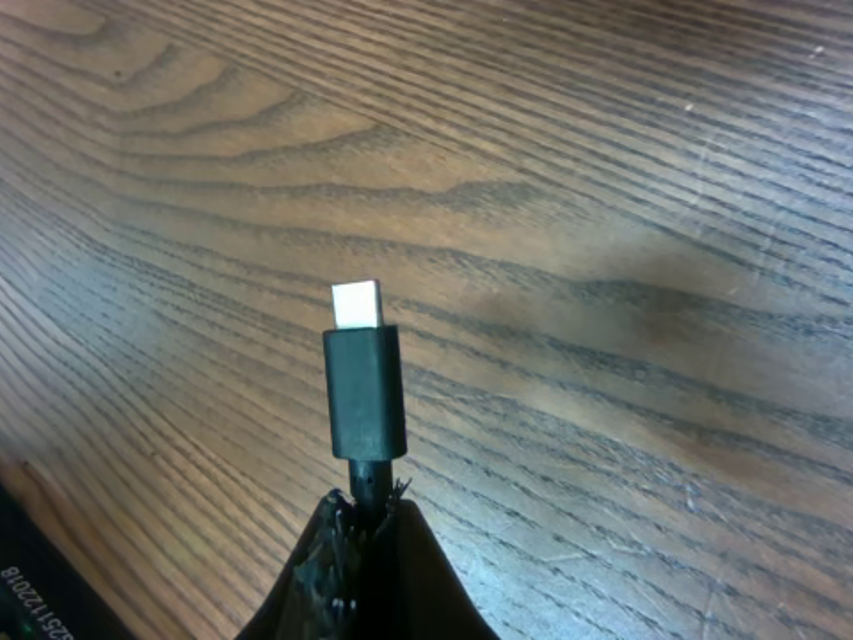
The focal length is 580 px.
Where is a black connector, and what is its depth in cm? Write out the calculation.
Position in the image: (363, 347)
Edges: (328, 406), (403, 399)
Apparent span = √((403 − 328)² + (406 − 399)²) = 75 px
Actual span ≈ 1.2 cm
Distance = focal length × actual span / apparent span = 580 × 1.2 / 75 = 9.3 cm
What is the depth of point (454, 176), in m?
0.154
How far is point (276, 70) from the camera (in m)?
0.182
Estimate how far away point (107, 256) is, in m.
0.221
